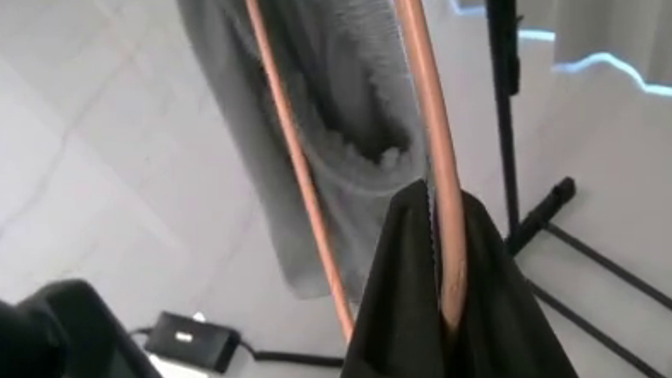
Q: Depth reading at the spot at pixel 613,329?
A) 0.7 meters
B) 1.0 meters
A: B)
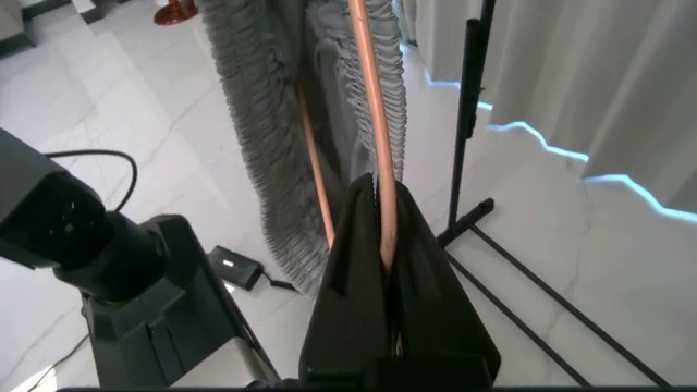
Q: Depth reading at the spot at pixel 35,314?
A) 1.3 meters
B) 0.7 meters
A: A)
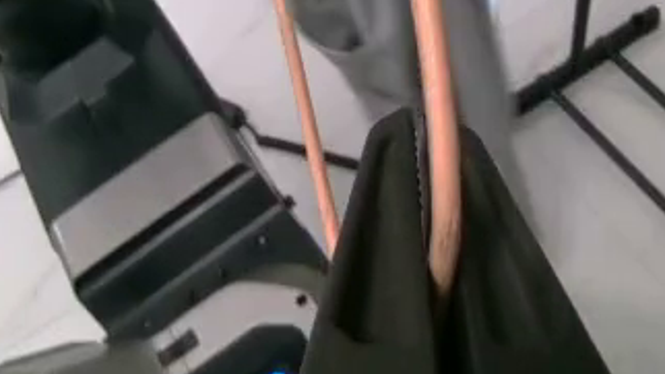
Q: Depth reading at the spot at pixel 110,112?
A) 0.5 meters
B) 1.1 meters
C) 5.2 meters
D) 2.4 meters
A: A)
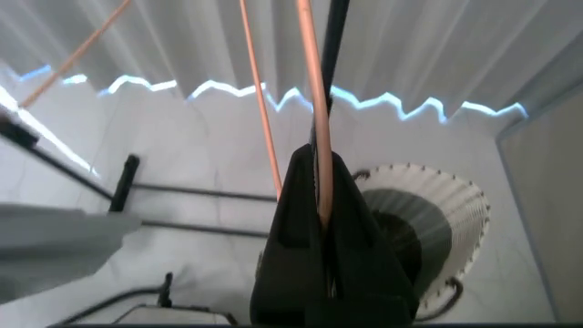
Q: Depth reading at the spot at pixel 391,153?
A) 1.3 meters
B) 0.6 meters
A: A)
